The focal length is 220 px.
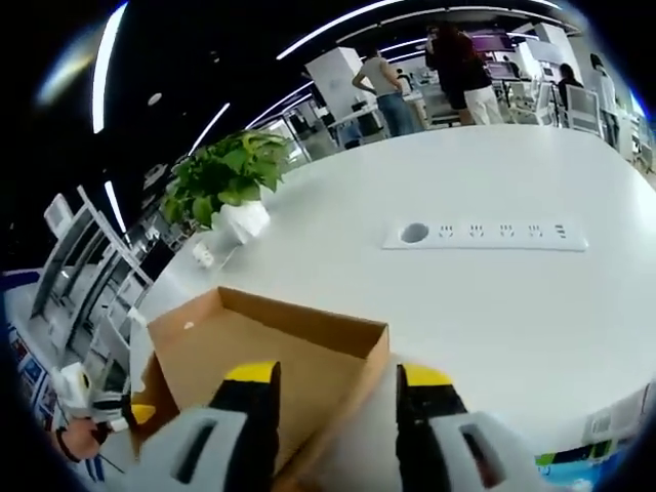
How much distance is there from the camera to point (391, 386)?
162 millimetres

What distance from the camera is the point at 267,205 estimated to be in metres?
0.756

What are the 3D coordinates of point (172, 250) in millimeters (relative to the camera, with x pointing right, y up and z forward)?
(-2107, 171, 2167)

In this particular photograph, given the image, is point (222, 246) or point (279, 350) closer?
point (279, 350)

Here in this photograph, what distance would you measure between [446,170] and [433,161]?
0.073 m

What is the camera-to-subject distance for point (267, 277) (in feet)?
1.256

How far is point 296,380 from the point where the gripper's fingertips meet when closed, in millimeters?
76

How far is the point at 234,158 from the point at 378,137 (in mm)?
3936

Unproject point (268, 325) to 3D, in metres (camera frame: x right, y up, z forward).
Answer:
(-0.091, -0.080, 0.264)

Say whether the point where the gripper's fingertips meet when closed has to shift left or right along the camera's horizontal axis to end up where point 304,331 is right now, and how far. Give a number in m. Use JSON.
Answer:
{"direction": "left", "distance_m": 0.046}

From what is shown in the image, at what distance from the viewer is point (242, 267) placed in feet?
1.547

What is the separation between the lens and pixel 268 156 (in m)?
0.449

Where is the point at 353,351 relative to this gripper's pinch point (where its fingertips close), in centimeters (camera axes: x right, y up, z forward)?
(0.3, -2.5, 6.1)

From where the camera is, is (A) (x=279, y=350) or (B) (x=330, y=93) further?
(B) (x=330, y=93)

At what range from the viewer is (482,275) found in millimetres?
193

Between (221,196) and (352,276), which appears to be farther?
(221,196)

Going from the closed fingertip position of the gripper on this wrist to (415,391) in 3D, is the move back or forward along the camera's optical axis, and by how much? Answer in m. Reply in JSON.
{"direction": "back", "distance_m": 0.052}

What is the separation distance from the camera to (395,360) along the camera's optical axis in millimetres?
180

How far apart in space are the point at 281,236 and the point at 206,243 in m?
0.601

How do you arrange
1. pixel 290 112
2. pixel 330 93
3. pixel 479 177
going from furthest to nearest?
pixel 290 112 → pixel 330 93 → pixel 479 177

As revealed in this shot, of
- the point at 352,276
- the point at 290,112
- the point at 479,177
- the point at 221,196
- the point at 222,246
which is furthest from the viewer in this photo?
the point at 290,112

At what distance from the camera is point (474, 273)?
0.656 ft

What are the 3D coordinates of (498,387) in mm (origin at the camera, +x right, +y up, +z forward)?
(127, -98, 114)

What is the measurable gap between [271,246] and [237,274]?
102mm

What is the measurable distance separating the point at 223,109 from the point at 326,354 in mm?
5562

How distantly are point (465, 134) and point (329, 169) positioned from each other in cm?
48.7

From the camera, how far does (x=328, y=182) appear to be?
61.0 cm
